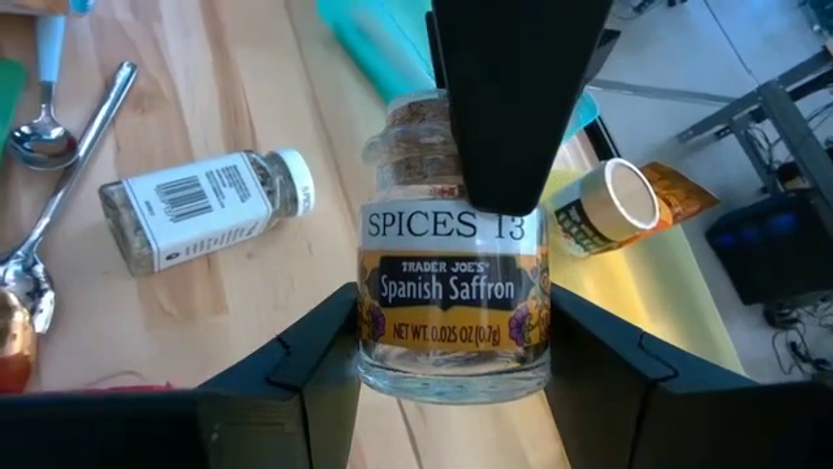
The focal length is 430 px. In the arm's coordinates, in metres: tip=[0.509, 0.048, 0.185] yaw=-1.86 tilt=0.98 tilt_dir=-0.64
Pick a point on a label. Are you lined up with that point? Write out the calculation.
Label: pixel (367, 325)
Spot straight below the gripper: (456, 304)
Offset right in the image ≈ -0.028 m
Offset up in the image ≈ -0.012 m
Image right, in the arm's axes = (cos(yaw), sin(yaw)) = (cos(-1.86), sin(-1.86)) = (-0.285, -0.958)
Image up, in the arm's axes = (-sin(yaw), cos(yaw)) = (0.958, -0.285)
Move = offset right * image right + offset up * image up = -0.028 * (-0.285, -0.958) + (-0.012) * (0.958, -0.285) = (-0.004, 0.030) m
New position = tip + move = (0.509, 0.048) + (-0.004, 0.030) = (0.505, 0.078) m
Distance to move = sqrt((-0.004)^2 + 0.030^2) = 0.030 m
Lined up (within 0.02 m)? 0.030 >= 0.02, so no
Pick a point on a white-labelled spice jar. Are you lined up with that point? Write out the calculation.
White-labelled spice jar: pixel (208, 207)
Spot straight below the gripper: (456, 304)
Offset right in the image ≈ -0.070 m
Offset up in the image ≈ 0.095 m
Image right, in the arm's axes = (cos(yaw), sin(yaw)) = (cos(-1.86), sin(-1.86)) = (-0.285, -0.958)
Image up, in the arm's axes = (-sin(yaw), cos(yaw)) = (0.958, -0.285)
Move = offset right * image right + offset up * image up = -0.070 * (-0.285, -0.958) + 0.095 * (0.958, -0.285) = (0.111, 0.040) m
New position = tip + move = (0.509, 0.048) + (0.111, 0.040) = (0.620, 0.088) m
Distance to move = sqrt(0.111^2 + 0.040^2) = 0.118 m
Lined up (within 0.02 m)? 0.118 >= 0.02, so no
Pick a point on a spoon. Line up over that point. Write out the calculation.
Spoon: pixel (59, 196)
Spot straight below the gripper: (456, 304)
Offset right in the image ≈ -0.149 m
Offset up in the image ≈ 0.101 m
Image right, in the arm's axes = (cos(yaw), sin(yaw)) = (cos(-1.86), sin(-1.86)) = (-0.285, -0.958)
Image up, in the arm's axes = (-sin(yaw), cos(yaw)) = (0.958, -0.285)
Move = offset right * image right + offset up * image up = -0.149 * (-0.285, -0.958) + 0.101 * (0.958, -0.285) = (0.139, 0.114) m
New position = tip + move = (0.509, 0.048) + (0.139, 0.114) = (0.648, 0.162) m
Distance to move = sqrt(0.139^2 + 0.114^2) = 0.180 m
Lined up before the move (within 0.02 m)? 0.180 >= 0.02, so no
